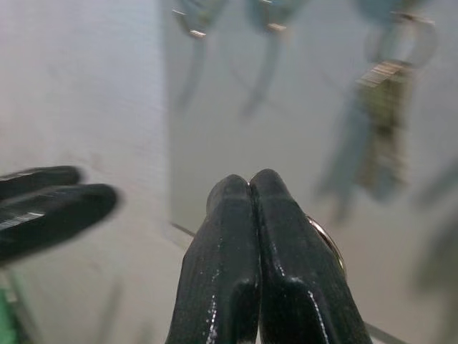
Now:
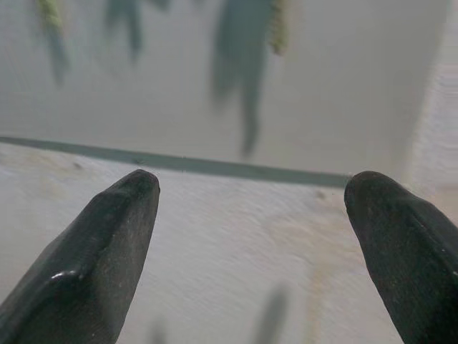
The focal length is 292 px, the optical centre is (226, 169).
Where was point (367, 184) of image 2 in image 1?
on the gripper
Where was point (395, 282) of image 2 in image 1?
on the gripper
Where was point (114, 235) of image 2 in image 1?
on the gripper
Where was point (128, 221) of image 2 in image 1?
on the gripper
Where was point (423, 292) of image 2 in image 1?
on the gripper
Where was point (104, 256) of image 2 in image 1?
on the gripper
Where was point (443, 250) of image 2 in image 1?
on the gripper
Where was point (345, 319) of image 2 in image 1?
out of view
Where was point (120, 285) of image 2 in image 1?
on the gripper
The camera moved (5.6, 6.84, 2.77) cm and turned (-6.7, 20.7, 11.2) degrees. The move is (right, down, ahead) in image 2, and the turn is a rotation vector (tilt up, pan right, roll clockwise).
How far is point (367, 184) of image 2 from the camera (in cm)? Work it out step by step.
In image 1: it moves with the camera, so can't triangulate
Estimated depth ≈ 9.0 cm
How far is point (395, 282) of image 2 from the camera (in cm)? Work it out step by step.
In image 1: it moves with the camera, so can't triangulate
Estimated depth ≈ 7.2 cm
